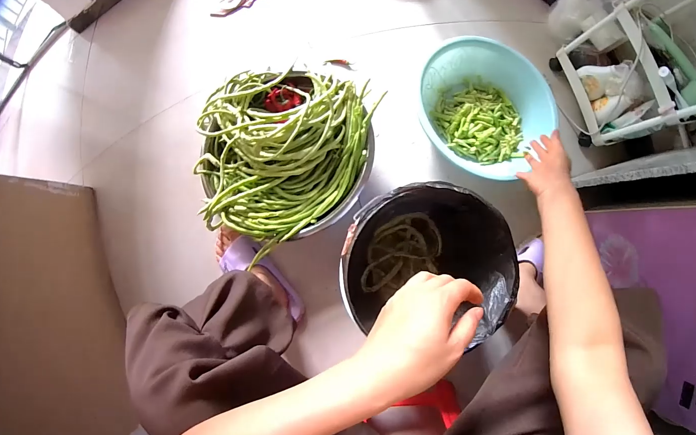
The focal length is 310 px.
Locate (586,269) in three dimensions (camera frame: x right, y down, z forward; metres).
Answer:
(0.257, 0.050, 0.258)

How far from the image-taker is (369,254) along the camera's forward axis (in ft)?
2.08

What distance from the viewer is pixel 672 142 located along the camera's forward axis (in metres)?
0.49

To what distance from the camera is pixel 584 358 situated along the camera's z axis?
0.20 m

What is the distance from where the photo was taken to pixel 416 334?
0.672 ft

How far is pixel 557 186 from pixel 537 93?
0.41 m

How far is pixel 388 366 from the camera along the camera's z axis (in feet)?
0.63

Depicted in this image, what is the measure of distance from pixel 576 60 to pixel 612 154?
0.38 meters

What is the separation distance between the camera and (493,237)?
441 mm

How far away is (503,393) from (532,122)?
2.032 ft

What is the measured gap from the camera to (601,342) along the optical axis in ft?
0.66

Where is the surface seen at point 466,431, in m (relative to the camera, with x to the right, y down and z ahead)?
(0.178, 0.337, 0.374)

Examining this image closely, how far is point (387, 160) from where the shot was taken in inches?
27.52

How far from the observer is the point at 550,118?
1.950ft

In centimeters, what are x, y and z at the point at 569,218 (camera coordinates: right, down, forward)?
(26.5, -0.6, 30.4)

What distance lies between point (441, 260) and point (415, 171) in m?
0.22

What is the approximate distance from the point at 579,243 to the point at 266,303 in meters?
0.44
